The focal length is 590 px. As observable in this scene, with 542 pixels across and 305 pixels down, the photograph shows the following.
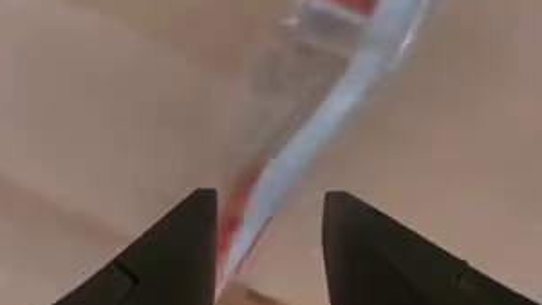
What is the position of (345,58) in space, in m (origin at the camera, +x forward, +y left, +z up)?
(0.116, -0.014, 0.018)

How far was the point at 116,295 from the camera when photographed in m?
0.07

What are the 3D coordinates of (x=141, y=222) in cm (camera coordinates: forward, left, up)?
(13.2, 2.9, -1.6)

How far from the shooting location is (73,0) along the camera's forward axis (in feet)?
0.36

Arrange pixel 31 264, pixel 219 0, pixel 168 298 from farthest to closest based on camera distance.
pixel 31 264 → pixel 219 0 → pixel 168 298

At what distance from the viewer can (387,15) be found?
0.367 ft

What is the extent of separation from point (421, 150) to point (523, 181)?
23 mm

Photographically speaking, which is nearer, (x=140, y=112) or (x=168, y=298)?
(x=168, y=298)

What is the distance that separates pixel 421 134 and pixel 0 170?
3.57 inches

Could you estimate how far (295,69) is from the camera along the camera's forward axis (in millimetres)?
116

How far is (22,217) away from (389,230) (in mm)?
85

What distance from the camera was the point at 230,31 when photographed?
4.43 inches

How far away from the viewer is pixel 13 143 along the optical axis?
122 millimetres

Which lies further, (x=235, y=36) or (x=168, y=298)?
(x=235, y=36)

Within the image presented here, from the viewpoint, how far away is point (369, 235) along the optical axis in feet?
0.28

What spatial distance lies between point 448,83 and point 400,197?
0.03 m

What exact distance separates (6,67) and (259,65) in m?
0.05

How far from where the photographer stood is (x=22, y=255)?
136 millimetres

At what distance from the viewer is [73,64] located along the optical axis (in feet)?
0.38

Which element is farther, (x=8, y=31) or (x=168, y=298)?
(x=8, y=31)

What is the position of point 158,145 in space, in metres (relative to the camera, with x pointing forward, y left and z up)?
(0.124, 0.024, 0.002)

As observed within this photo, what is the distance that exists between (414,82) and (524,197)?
37 millimetres

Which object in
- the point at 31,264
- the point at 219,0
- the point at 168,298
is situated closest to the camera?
the point at 168,298
